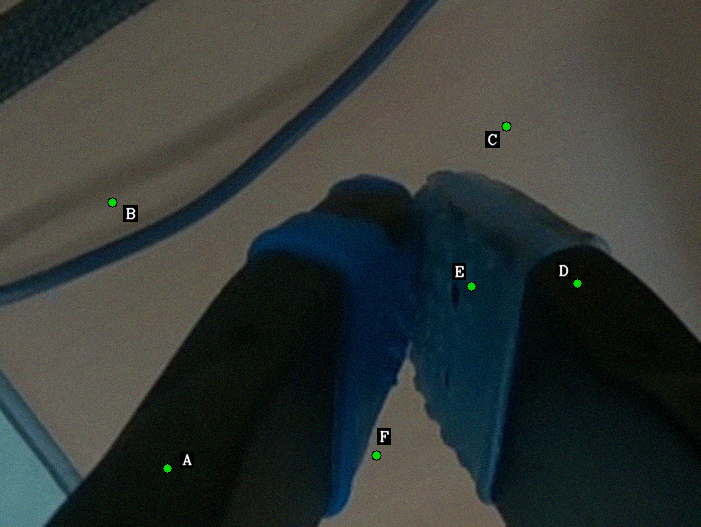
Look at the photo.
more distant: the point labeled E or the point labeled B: The point labeled B
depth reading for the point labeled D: 0.10 meters
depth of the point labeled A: 0.08 meters
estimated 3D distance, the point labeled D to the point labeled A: 0.04 meters
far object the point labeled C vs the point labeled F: The point labeled F
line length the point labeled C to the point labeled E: 0.18 meters
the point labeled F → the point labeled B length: 0.12 meters
